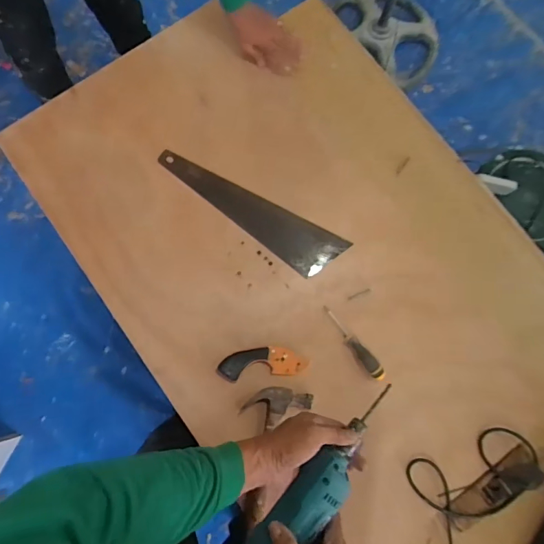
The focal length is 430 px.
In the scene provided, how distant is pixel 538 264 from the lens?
872 millimetres

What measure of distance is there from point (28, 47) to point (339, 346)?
1100 mm

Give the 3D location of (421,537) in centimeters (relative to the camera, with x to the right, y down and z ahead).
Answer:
(27.5, 48.7, 80.0)

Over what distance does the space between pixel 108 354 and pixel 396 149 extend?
3.783ft

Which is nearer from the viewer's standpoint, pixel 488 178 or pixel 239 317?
pixel 239 317

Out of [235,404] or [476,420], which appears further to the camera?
[476,420]

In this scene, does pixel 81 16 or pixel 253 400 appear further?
pixel 81 16

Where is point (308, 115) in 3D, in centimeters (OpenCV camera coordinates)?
(8.1, -35.0, 94.9)

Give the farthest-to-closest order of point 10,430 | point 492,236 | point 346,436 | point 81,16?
point 81,16 → point 10,430 → point 492,236 → point 346,436

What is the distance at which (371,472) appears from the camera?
2.629ft

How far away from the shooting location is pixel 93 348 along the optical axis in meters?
1.478

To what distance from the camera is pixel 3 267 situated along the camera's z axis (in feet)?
4.961

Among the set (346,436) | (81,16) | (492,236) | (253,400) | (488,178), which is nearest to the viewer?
(346,436)

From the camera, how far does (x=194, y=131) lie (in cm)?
93.4

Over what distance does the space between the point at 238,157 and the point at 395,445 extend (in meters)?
0.672

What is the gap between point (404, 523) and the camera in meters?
0.801

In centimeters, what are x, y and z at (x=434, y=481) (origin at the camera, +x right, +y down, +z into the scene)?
(29.9, 38.5, 80.1)

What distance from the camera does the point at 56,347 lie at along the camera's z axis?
4.817 feet

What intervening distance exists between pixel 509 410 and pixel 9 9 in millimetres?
1432

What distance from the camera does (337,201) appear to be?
0.920 m

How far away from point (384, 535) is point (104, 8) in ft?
4.611

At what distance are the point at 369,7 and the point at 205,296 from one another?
56.39 inches

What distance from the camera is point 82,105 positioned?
2.968ft
